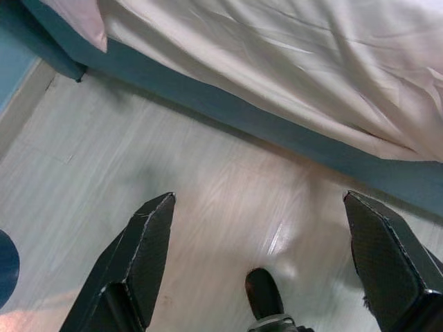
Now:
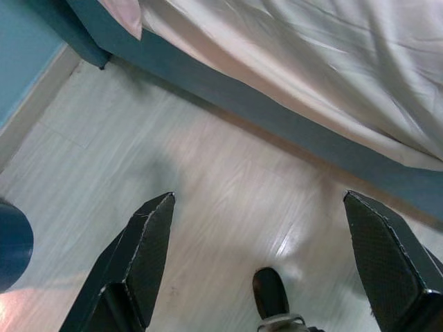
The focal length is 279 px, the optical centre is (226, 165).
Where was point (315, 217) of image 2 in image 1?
[302, 214]
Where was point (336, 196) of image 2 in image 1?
[322, 193]
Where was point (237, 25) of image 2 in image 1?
[203, 31]
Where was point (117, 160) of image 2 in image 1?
[100, 173]
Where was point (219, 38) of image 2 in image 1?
[188, 45]
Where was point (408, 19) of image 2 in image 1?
[365, 17]
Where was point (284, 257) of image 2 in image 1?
[274, 257]
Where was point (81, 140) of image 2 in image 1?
[62, 154]
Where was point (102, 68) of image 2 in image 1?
[78, 80]
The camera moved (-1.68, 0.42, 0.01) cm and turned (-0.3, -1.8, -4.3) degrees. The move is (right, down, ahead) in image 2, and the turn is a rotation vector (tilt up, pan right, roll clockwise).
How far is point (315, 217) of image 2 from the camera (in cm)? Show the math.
Same point in image 1: (302, 214)
Lens distortion: small
Corrected for the turn = (302, 214) rotated by (0.3, 1.8, 4.3) degrees = (308, 219)
Disparity in x = 308 - 315 = -7 px, too small to triangulate
Estimated depth ≈ 65.8 cm
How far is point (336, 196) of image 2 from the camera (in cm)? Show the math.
Same point in image 1: (322, 193)
Lens distortion: small
Corrected for the turn = (322, 193) rotated by (0.3, 1.8, 4.3) degrees = (329, 199)
Disparity in x = 329 - 336 = -7 px, too small to triangulate
Estimated depth ≈ 66.5 cm
